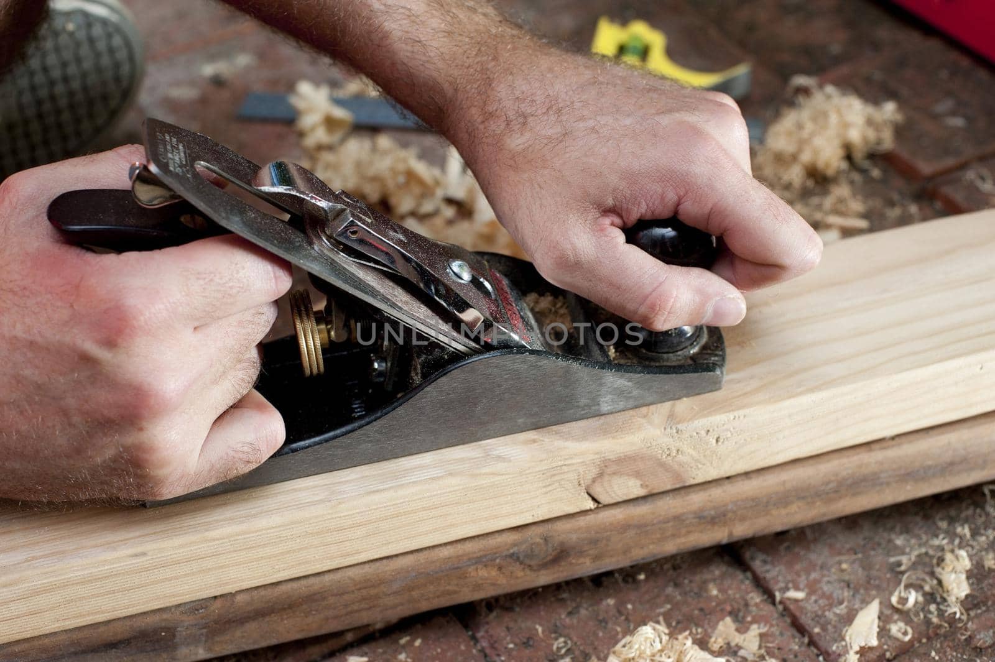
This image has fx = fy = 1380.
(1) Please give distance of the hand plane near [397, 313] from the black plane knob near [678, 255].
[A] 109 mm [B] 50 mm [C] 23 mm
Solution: A
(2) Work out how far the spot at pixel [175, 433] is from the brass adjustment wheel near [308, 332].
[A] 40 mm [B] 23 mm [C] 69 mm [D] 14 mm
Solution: C
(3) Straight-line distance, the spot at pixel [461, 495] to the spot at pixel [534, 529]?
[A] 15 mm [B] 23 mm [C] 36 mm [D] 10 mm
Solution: C
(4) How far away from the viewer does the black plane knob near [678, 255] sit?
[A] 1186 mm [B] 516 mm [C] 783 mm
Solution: B
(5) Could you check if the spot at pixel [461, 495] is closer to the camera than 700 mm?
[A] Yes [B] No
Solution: A
